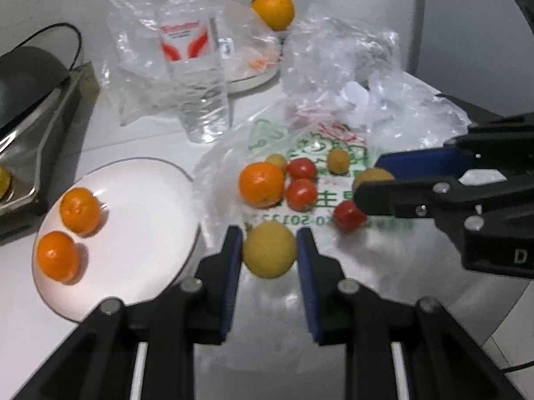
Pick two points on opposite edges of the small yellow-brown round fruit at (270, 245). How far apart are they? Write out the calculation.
Real size ≈ 2.6 cm
Edge pixels: (270, 221), (270, 279)
Apparent size = 279 - 221 = 58 px
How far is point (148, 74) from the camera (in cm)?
31.8
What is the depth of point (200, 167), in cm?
20.2
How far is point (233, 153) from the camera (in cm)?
25.1
